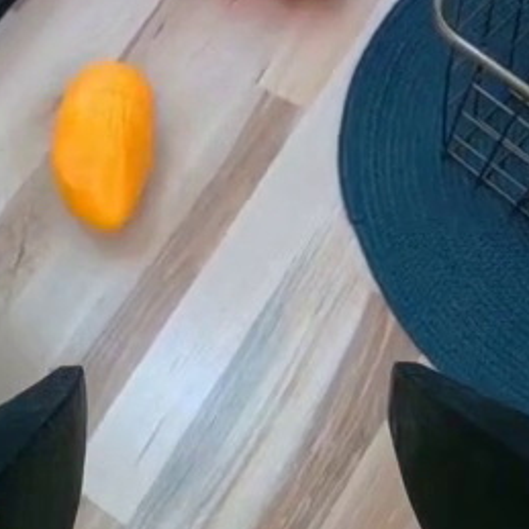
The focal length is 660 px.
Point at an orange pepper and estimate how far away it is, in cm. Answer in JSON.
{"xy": [103, 133], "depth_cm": 38.0}
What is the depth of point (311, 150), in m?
0.41
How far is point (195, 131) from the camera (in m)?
0.43
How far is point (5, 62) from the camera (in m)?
0.46
